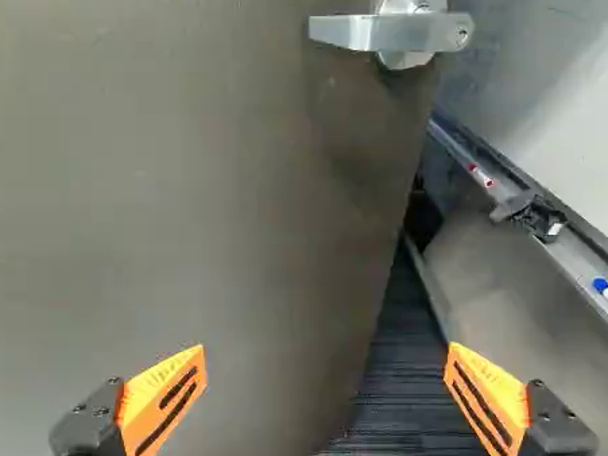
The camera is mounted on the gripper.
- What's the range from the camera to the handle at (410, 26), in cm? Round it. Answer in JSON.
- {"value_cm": 27}
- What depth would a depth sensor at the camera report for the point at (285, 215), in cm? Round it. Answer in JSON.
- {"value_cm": 38}
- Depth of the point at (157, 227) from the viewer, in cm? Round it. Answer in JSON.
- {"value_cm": 31}
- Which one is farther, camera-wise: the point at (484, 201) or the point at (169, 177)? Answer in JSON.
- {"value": "point at (484, 201)"}
